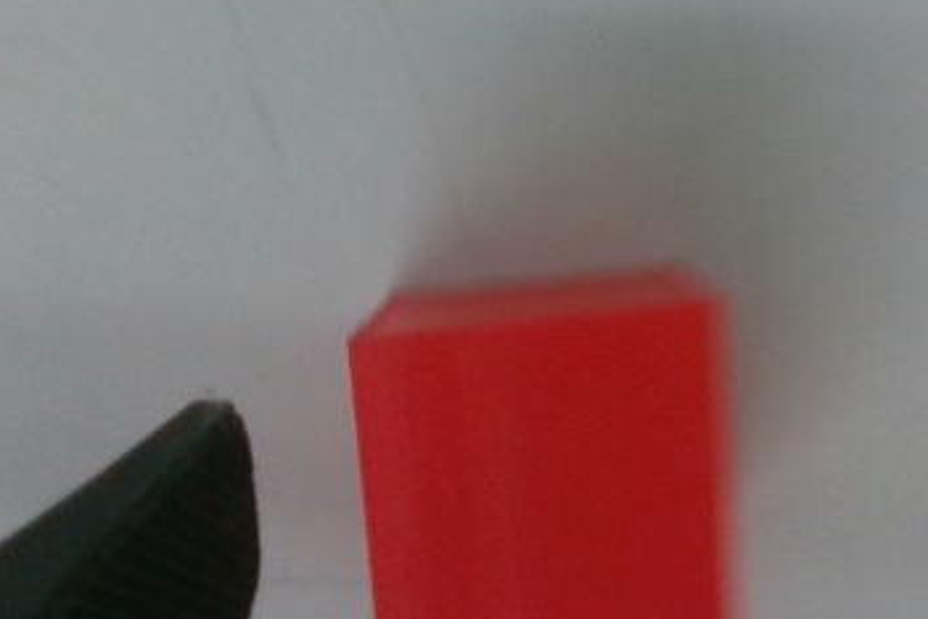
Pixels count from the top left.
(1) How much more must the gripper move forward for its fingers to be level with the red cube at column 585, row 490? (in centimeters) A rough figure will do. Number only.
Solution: 3
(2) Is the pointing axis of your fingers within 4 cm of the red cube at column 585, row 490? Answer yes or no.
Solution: yes
